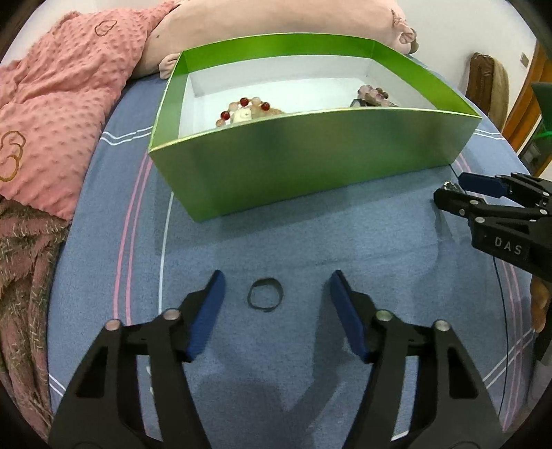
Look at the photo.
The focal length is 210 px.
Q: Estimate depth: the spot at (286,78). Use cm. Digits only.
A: 24.5
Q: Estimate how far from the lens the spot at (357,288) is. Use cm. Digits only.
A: 12.0
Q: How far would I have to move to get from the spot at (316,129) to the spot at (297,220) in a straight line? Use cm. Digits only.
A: 6.5
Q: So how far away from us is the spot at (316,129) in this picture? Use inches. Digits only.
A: 3.9
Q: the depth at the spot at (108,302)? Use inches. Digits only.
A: 4.5
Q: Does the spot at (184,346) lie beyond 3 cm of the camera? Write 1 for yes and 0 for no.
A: 1
